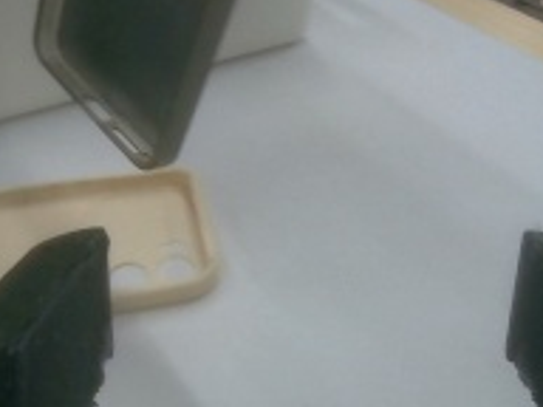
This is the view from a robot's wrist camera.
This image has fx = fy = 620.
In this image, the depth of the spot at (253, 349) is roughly 24 cm.
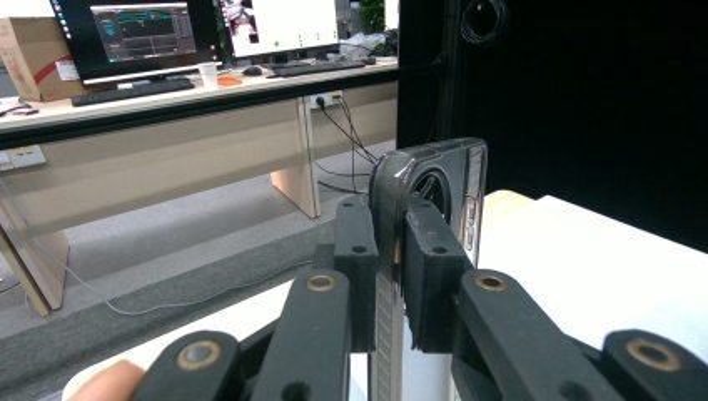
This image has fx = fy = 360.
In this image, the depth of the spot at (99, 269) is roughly 171 cm.
